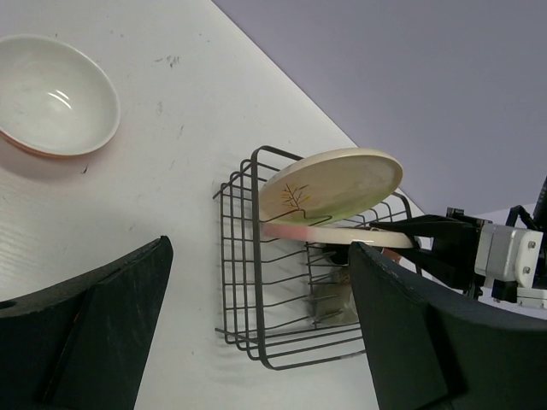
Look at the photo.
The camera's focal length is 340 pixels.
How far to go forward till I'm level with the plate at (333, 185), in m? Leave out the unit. 0.230
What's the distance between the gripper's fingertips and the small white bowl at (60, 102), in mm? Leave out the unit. 317
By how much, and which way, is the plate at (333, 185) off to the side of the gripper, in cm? right: 8.6
